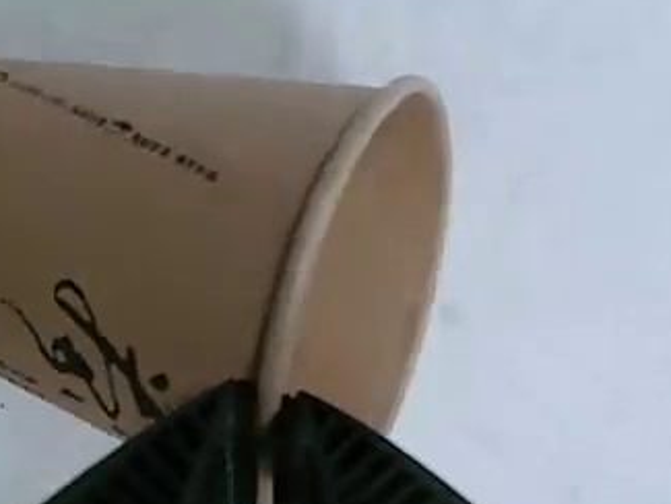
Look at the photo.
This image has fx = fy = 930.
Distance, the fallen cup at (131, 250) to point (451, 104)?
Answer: Roughly 8.4 cm.
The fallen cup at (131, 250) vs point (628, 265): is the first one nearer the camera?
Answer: Yes.
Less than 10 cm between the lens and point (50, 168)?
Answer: No.
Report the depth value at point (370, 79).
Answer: Roughly 19.3 cm.
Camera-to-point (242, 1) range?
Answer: Roughly 18.9 cm.
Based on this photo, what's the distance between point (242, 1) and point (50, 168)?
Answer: Roughly 6.2 cm.
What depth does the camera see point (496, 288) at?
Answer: Roughly 20.7 cm.
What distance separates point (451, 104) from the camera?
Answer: Roughly 19.5 cm.
